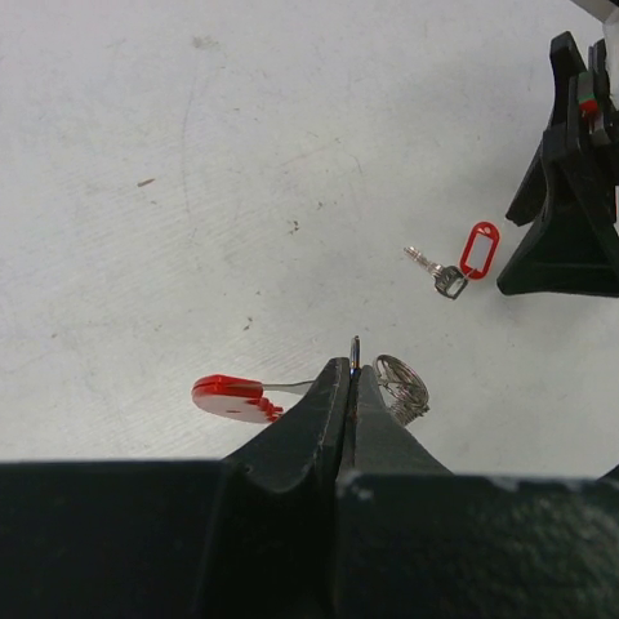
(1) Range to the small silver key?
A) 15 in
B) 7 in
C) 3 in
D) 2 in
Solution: A)
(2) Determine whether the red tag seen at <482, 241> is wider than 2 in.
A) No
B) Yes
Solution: A)
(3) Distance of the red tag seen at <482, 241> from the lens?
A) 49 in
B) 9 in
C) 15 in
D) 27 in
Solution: C)
